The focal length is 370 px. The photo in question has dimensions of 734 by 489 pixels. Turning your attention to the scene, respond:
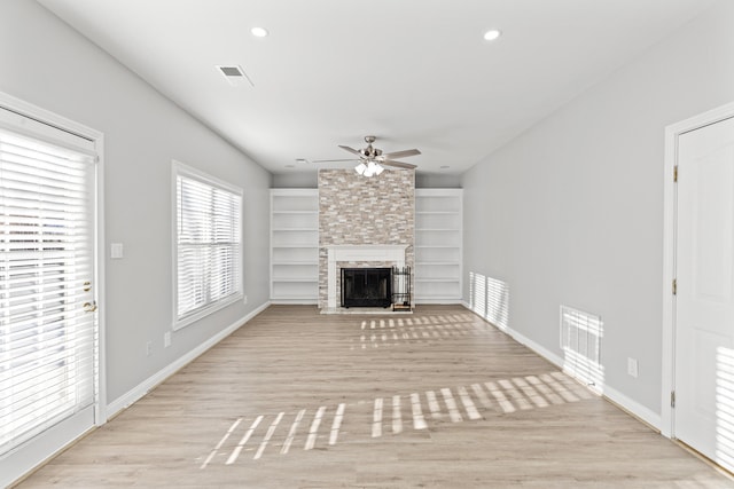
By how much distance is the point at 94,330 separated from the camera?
2.64 meters

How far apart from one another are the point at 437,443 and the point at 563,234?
8.47 ft

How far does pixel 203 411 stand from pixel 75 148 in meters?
2.14

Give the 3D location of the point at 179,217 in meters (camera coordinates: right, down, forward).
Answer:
(-2.03, -0.30, 4.02)

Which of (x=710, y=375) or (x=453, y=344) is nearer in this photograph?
(x=710, y=375)

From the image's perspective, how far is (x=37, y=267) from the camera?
221 centimetres

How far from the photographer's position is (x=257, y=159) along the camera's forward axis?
651 cm

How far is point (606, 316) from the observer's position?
10.6 ft

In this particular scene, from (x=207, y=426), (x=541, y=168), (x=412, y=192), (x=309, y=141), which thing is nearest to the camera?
(x=207, y=426)

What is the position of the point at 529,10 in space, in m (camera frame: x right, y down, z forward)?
(0.99, -1.43, 2.27)

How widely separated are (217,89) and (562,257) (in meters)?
3.83

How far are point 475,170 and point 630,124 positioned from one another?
4019 mm

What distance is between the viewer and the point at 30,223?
2160 mm

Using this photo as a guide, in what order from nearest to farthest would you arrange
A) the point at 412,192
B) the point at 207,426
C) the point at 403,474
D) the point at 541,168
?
the point at 403,474, the point at 207,426, the point at 541,168, the point at 412,192

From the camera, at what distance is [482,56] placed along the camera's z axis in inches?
112

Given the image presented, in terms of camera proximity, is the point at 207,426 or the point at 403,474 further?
the point at 207,426

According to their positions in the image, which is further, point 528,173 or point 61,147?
point 528,173

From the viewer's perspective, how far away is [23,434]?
82.8 inches

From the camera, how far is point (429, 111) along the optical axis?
4047mm

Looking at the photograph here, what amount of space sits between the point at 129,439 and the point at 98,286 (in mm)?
1083

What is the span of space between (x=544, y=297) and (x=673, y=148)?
220 centimetres

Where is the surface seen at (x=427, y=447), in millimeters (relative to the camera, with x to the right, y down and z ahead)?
(395, 1333, 2441)

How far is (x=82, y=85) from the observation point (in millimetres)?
2568
